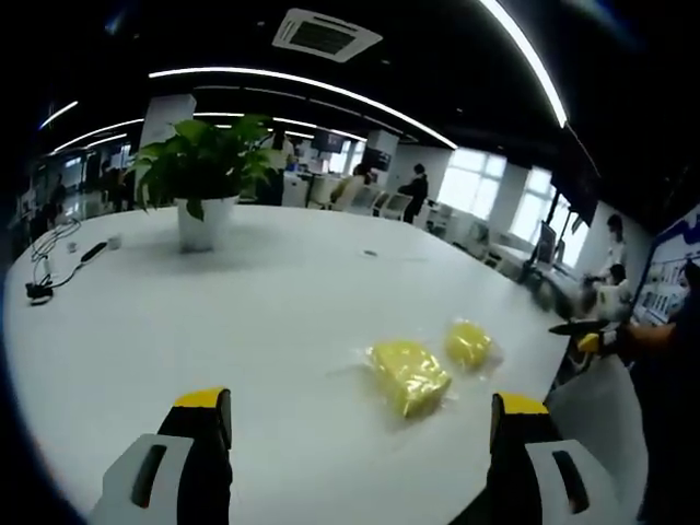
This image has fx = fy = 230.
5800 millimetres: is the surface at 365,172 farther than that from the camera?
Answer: nope
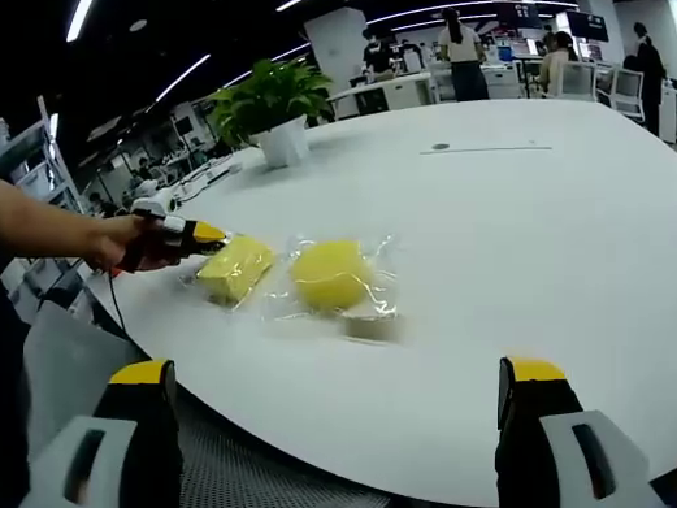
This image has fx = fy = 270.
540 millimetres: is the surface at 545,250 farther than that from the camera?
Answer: nope
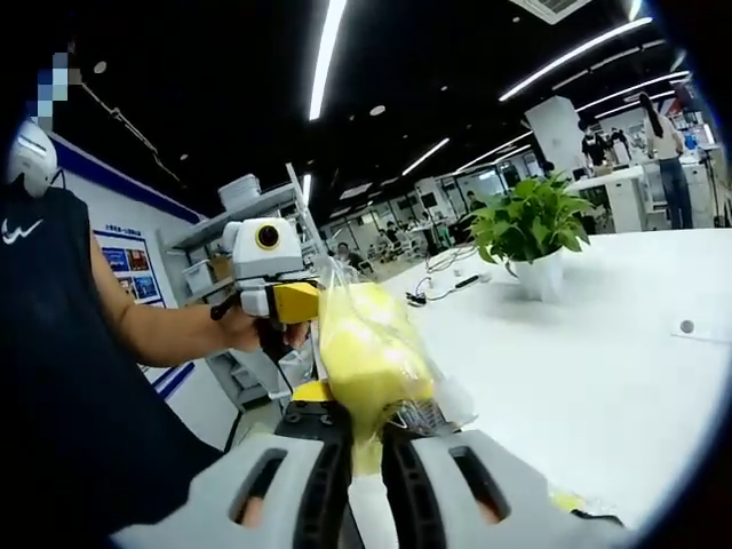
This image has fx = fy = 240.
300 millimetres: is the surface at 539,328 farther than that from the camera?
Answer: yep
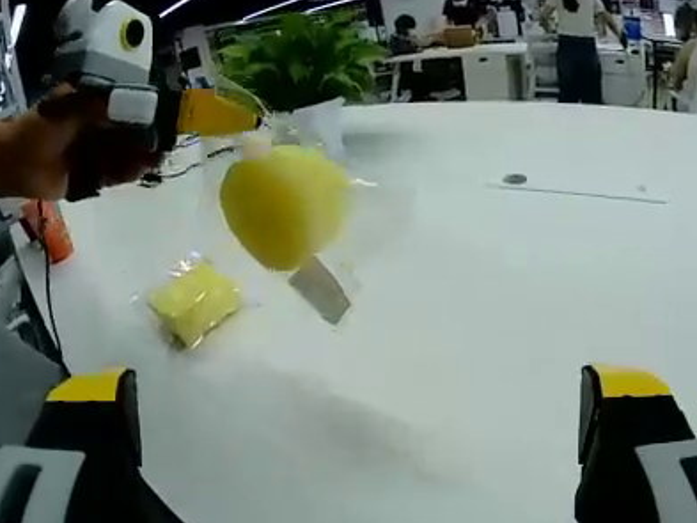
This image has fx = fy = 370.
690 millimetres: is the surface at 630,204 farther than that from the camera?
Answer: nope
